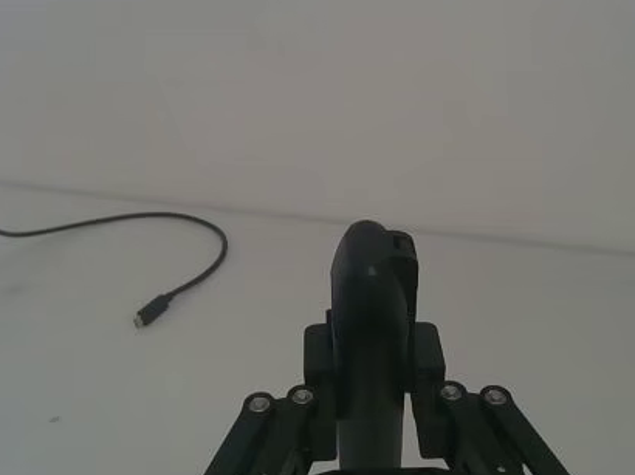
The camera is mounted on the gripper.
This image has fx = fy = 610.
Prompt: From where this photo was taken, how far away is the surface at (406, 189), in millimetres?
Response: Somewhere near 513 mm.

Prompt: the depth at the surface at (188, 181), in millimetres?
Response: The depth is 545 mm.

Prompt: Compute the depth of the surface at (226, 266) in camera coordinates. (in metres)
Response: That's 0.466 m.

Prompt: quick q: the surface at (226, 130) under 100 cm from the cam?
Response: yes

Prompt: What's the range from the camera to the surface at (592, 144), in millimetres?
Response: It's 463 mm away.

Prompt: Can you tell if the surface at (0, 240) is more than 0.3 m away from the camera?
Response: yes

